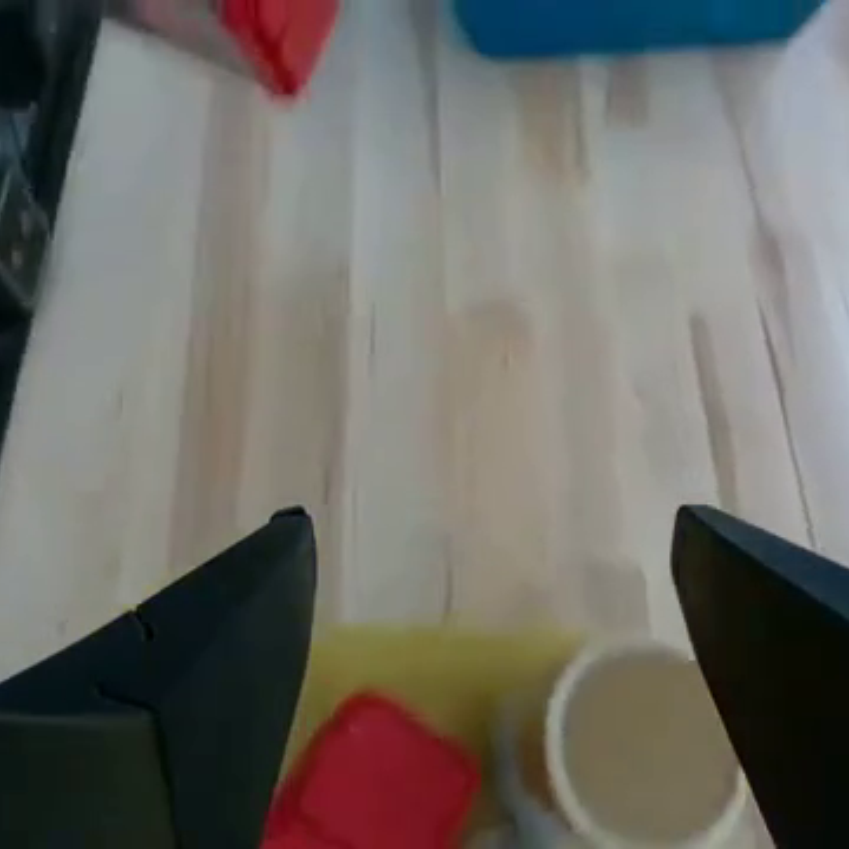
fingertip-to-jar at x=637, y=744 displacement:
4.2 cm to the right, 9.6 cm down, 6.5 cm forward
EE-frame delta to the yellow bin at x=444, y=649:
0.9 cm to the left, 12.7 cm down, 14.6 cm forward
